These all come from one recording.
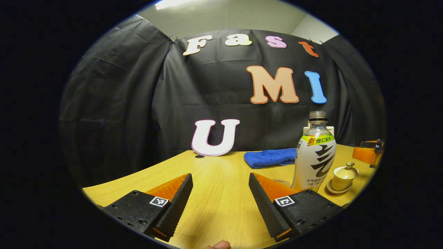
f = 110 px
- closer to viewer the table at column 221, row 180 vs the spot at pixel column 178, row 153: the table at column 221, row 180
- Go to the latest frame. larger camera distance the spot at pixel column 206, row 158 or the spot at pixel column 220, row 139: the spot at pixel column 220, row 139
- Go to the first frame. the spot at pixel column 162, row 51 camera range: 684 mm
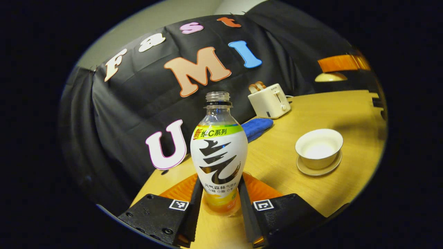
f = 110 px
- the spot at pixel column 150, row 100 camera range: 595 mm
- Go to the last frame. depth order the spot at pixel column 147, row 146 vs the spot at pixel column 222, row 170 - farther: the spot at pixel column 147, row 146
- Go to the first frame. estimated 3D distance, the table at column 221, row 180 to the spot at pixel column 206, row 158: 243 mm
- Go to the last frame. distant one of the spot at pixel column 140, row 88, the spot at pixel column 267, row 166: the spot at pixel column 140, row 88
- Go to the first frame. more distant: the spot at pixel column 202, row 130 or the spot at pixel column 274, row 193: the spot at pixel column 202, row 130
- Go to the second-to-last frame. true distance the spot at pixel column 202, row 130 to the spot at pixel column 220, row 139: 144 mm
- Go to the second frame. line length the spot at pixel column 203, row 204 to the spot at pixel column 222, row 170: 87 mm
